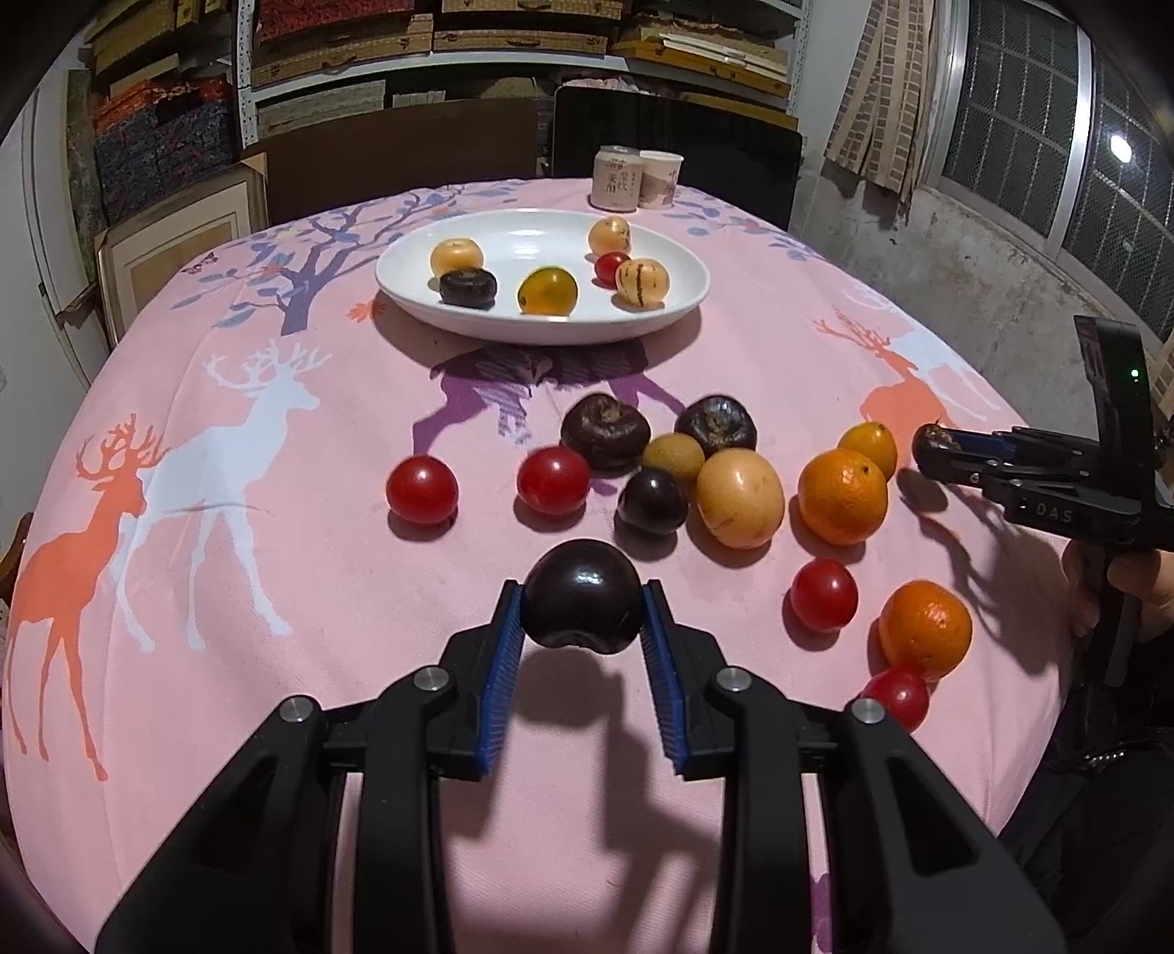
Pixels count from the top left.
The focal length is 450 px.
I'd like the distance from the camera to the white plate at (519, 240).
38.7cm
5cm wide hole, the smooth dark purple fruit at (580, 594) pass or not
yep
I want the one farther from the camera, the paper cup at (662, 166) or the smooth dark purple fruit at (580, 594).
the paper cup
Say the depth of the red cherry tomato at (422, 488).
17.2cm
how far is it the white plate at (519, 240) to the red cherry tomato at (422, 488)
31.8cm
